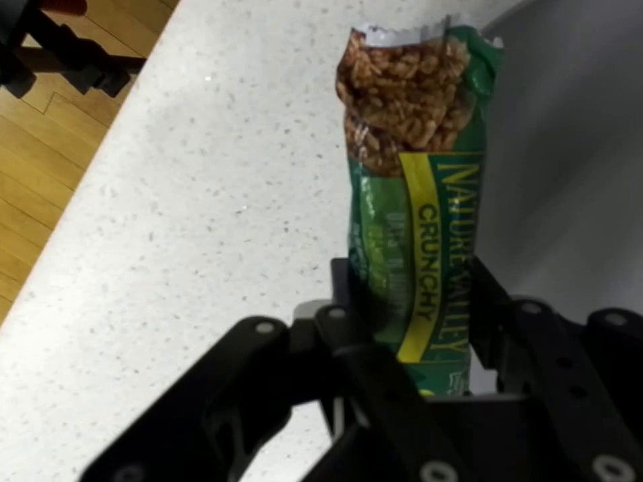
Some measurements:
| farther from camera (the point at 234,204 vs the snack bar at 423,201) | the point at 234,204 |
| nearest to cam (the point at 374,399|the point at 24,456) | the point at 374,399 |
| the point at 386,387 range from camera | 9 cm |
| measured distance the snack bar at 423,201 to the point at 47,385 | 24 cm |
